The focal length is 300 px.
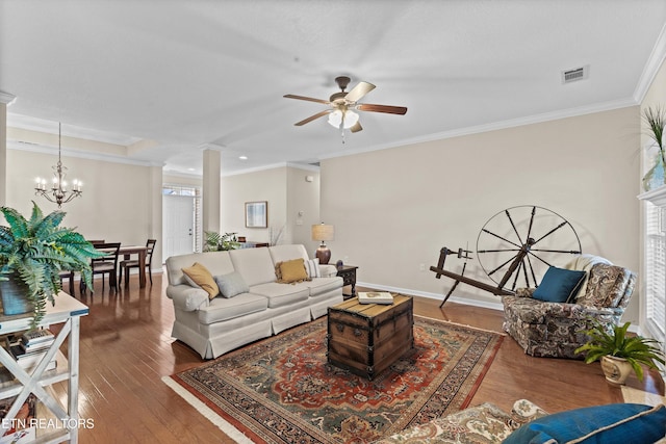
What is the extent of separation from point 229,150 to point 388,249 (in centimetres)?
368

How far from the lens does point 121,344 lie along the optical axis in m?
3.18

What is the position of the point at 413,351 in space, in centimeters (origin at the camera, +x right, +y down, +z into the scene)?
(80, 129, 300)

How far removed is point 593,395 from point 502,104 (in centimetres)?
314

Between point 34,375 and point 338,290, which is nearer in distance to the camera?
point 34,375

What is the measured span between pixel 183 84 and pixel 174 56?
56 centimetres

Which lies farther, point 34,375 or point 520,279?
point 520,279

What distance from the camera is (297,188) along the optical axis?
300 inches

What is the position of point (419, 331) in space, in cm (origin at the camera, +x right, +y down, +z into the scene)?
(102, 128, 356)

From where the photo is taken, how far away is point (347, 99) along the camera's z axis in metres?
2.80

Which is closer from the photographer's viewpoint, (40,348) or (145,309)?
(40,348)

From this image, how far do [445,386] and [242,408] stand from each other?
155cm

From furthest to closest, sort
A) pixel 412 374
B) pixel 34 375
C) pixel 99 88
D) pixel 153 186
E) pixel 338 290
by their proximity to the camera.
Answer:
pixel 153 186, pixel 338 290, pixel 99 88, pixel 412 374, pixel 34 375

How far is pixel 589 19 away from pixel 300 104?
2752mm

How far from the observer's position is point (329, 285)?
4.15 metres

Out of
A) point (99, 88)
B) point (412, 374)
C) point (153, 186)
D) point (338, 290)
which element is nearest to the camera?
point (412, 374)

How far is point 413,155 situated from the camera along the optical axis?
17.5ft

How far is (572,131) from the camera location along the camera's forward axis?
13.0 feet

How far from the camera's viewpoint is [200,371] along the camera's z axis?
2621mm

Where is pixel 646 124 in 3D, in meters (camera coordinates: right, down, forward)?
(3.49, -1.09, 3.37)

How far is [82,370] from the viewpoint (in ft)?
8.59

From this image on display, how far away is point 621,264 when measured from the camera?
3.69 metres

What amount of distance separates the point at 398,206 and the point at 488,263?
1.75 meters
